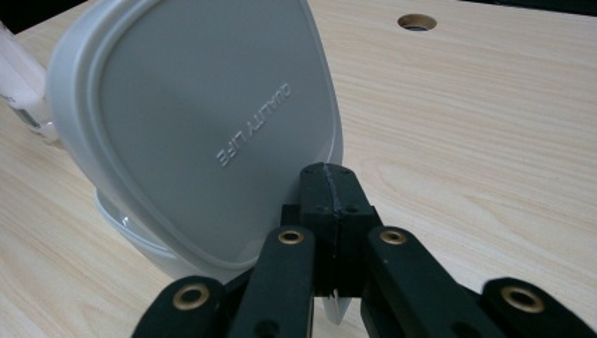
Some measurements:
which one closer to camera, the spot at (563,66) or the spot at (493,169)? the spot at (493,169)
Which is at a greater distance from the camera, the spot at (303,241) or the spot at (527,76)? the spot at (527,76)
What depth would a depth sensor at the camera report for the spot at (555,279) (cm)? 18.8 centimeters
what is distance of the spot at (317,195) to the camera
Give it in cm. 8.9 centimeters
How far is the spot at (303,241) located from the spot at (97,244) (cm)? 22.1 centimeters
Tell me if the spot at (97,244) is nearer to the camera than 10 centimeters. no
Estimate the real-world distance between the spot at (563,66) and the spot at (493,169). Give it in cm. 18.2 centimeters
